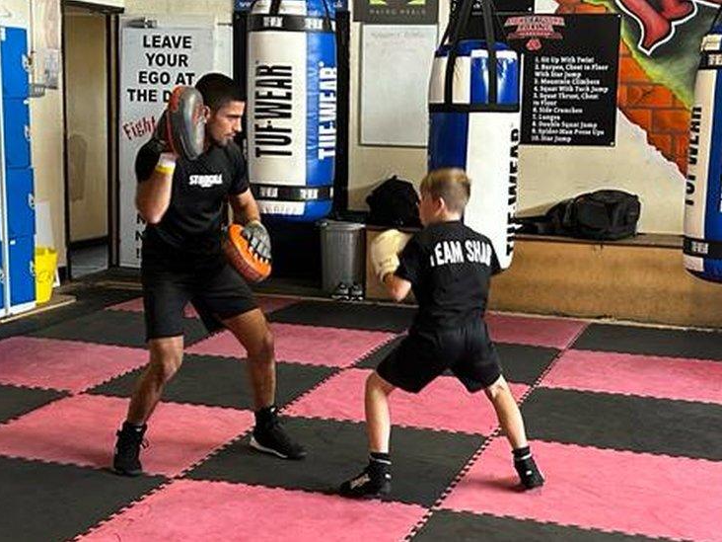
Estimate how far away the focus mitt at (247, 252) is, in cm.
400.4
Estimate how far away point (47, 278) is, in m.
7.297
